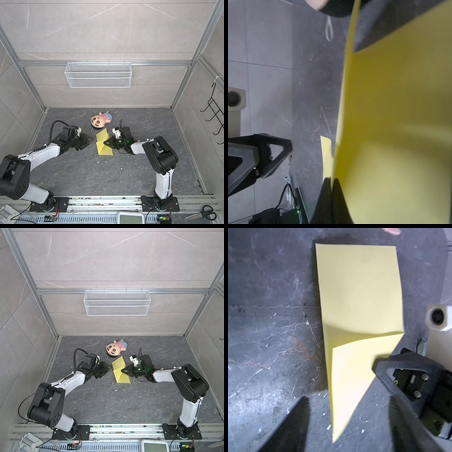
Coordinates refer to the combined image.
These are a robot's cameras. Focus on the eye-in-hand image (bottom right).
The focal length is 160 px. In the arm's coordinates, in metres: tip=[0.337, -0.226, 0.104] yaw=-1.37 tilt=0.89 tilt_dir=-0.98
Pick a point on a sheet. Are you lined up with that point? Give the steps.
Sheet: at (358, 294)
Spot straight below the gripper: (277, 362)
Gap right in the image ≈ 0.065 m
Gap up in the image ≈ 0.062 m
Image right, in the arm's axes = (cos(yaw), sin(yaw)) = (cos(-1.37), sin(-1.37)) = (0.199, -0.980)
Image up, in the arm's axes = (-sin(yaw), cos(yaw)) = (0.980, 0.199)
Move = gap right × image right + gap up × image up = 0.065 × (0.199, -0.980) + 0.062 × (0.980, 0.199) = (0.074, -0.051) m
Target = tip + move = (0.337, -0.226) + (0.074, -0.051) = (0.411, -0.277) m
Distance to move = √(0.074² + (-0.051)²) = 0.090 m
Lined up (within 0.02 m)? 0.090 ≥ 0.02, so no
